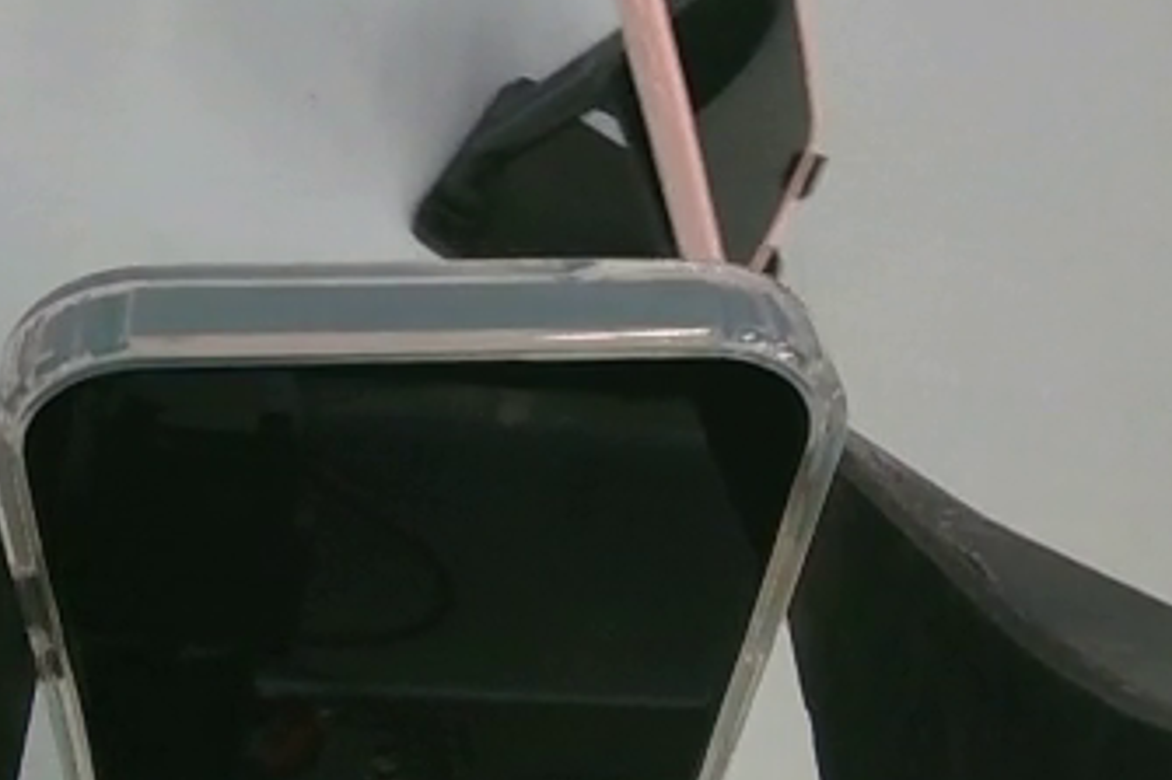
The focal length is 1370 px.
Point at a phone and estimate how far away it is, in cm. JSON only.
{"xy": [407, 561], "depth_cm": 12.5}
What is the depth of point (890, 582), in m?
0.10
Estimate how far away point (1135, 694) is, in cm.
7.4
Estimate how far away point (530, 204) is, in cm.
45.1
